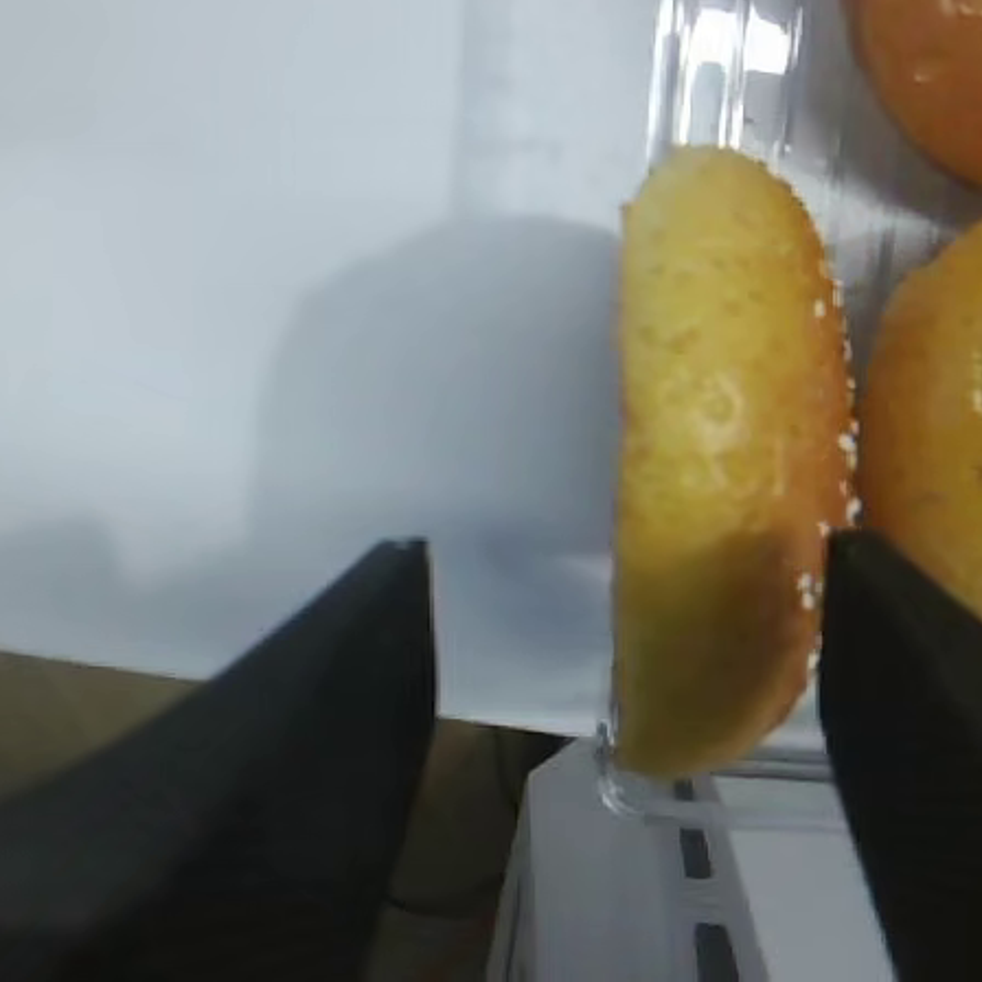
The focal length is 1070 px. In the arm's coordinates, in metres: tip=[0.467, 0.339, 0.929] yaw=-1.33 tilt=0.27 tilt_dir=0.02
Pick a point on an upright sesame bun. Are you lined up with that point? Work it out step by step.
Upright sesame bun: at (728, 459)
Going straight down, the gripper lands at: (621, 633)
Gap right in the picture ≈ 0.013 m
Gap up in the picture ≈ 0.020 m
Picture right, in the arm's axes = (cos(yaw), sin(yaw)) = (cos(-1.33), sin(-1.33)) = (0.238, -0.971)
Picture up, in the arm's axes = (-sin(yaw), cos(yaw)) = (0.971, 0.238)
Move = gap right × picture right + gap up × picture up = 0.013 × (0.238, -0.971) + 0.020 × (0.971, 0.238) = (0.023, -0.008) m
Target = tip + move = (0.467, 0.339) + (0.023, -0.008) = (0.490, 0.331) m
Length of the move = √(0.023² + (-0.008)²) = 0.024 m
Lined up (within 0.02 m)? 0.024 ≥ 0.02, so no
